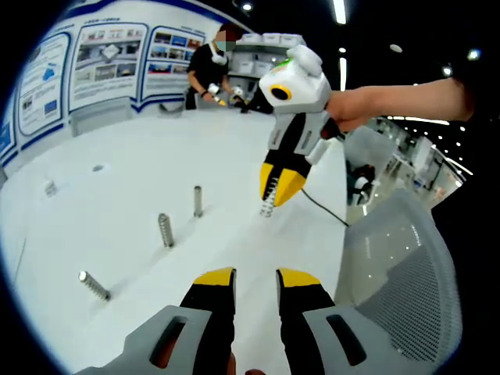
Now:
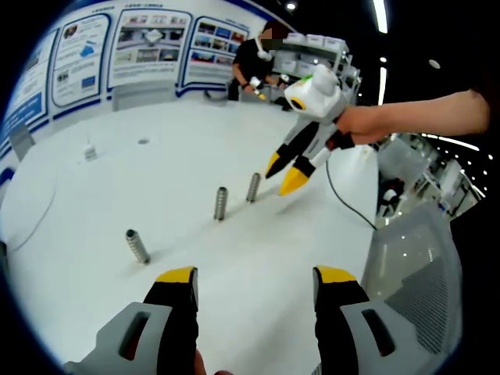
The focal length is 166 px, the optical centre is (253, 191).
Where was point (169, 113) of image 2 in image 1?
[124, 132]
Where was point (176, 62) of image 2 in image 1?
[133, 76]
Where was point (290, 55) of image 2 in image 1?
[247, 57]
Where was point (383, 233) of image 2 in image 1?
[358, 228]
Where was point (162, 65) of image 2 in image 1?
[119, 81]
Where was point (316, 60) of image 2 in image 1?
[274, 58]
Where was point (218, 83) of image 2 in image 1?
[176, 94]
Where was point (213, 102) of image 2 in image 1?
[168, 115]
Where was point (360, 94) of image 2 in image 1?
hidden
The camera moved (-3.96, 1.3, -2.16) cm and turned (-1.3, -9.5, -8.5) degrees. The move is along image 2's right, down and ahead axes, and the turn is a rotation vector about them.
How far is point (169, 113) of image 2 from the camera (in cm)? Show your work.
Match in image 1: (124, 132)
Lens distortion: too large to triangulate
Depth by eye ≈ 63.8 cm
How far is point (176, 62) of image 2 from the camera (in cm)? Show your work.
Match in image 1: (133, 76)
Lens distortion: too large to triangulate
Depth by eye ≈ 143.0 cm
